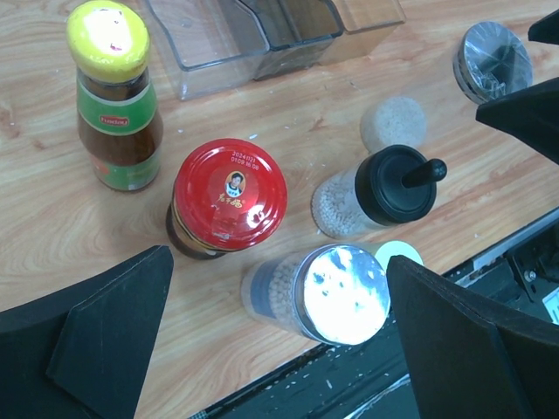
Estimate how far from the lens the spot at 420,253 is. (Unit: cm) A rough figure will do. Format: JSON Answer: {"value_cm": 42}
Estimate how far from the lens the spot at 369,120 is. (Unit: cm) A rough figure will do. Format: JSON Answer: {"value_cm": 40}
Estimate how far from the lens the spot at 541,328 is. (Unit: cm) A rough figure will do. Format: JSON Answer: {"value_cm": 8}
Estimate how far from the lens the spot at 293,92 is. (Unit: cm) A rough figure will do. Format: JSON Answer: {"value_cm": 40}
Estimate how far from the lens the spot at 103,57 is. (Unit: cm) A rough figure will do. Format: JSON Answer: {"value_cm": 15}
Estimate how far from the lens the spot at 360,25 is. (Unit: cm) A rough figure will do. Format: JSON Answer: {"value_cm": 38}
